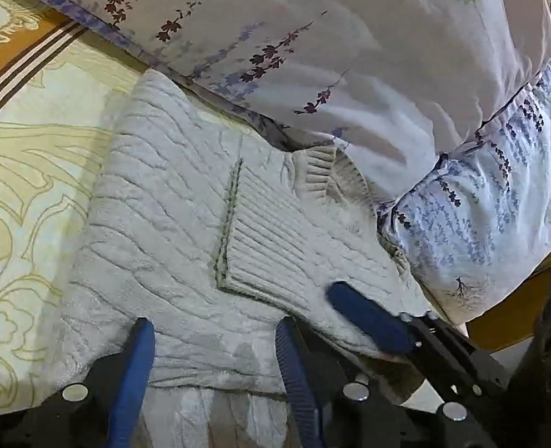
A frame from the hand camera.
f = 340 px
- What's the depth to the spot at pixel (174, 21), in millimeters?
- 174 millimeters
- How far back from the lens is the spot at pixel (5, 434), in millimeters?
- 49 millimeters
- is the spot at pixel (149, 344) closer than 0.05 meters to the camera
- No
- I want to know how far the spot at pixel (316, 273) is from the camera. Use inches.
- 8.5 inches
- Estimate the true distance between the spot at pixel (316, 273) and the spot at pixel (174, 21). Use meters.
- 0.179 meters
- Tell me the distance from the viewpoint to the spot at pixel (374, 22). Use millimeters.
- 189 millimeters
